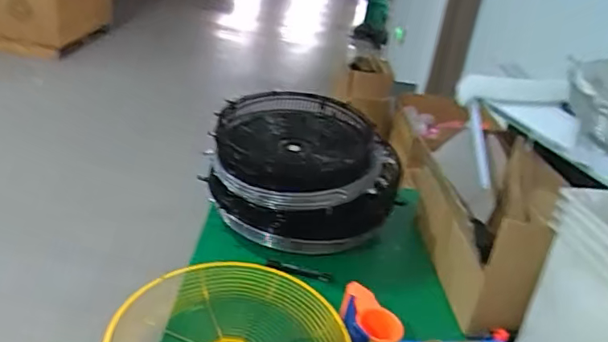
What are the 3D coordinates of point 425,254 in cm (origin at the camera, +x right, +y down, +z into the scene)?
(27.7, 19.1, 118.1)

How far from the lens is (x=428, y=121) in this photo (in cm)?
247.9

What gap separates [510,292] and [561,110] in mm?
478

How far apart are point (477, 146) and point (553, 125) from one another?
199 millimetres

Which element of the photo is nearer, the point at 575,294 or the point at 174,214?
the point at 575,294

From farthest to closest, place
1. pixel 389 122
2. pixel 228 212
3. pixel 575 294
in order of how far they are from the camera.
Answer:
1. pixel 389 122
2. pixel 228 212
3. pixel 575 294

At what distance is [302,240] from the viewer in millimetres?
1088

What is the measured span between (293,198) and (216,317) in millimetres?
274

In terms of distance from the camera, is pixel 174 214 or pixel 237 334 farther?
pixel 174 214

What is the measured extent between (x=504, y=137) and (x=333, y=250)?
49.9 centimetres

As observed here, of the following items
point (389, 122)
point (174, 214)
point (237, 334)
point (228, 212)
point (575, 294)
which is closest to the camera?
point (575, 294)

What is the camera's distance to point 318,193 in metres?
1.051

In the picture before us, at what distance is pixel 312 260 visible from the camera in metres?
1.137

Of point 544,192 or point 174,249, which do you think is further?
point 174,249

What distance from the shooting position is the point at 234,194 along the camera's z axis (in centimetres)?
112.6

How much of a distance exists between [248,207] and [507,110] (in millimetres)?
620

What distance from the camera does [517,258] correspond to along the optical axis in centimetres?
89.3

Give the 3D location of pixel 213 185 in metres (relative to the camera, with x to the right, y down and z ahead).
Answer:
(-0.208, 0.034, 1.192)

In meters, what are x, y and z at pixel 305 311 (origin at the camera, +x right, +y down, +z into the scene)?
(0.002, 0.254, 0.934)

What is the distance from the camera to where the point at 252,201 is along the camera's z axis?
108.9cm

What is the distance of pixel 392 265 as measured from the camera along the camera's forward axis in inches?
45.87

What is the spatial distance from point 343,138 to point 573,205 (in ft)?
1.755

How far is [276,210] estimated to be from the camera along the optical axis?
106.9 centimetres
